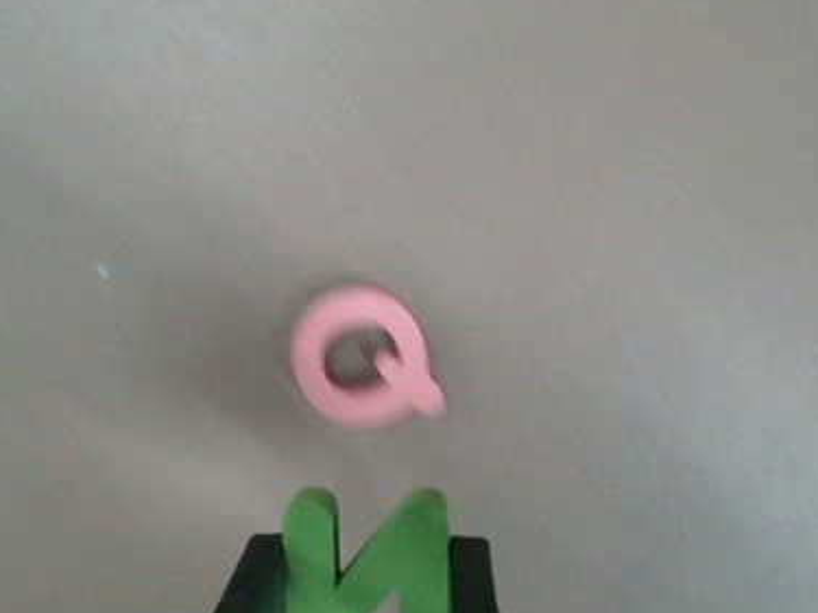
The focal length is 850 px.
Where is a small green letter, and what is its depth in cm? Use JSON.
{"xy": [404, 559], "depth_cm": 14.7}
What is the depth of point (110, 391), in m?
0.209
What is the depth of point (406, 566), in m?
0.147
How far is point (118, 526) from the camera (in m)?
0.214
